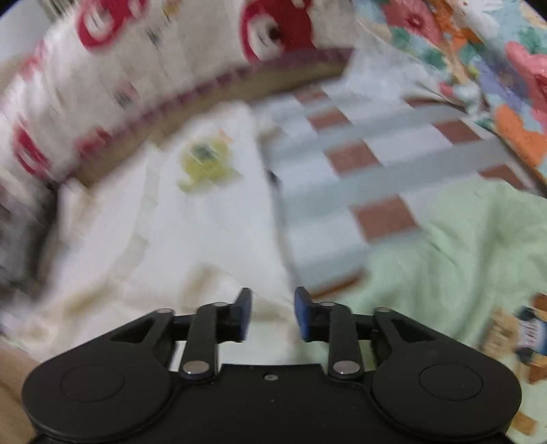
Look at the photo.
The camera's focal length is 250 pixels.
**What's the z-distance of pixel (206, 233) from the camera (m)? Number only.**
0.338

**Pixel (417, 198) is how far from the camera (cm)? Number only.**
27.2

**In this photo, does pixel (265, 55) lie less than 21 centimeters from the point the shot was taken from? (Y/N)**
N

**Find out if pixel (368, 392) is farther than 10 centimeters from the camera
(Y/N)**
N

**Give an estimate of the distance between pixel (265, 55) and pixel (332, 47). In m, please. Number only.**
0.172

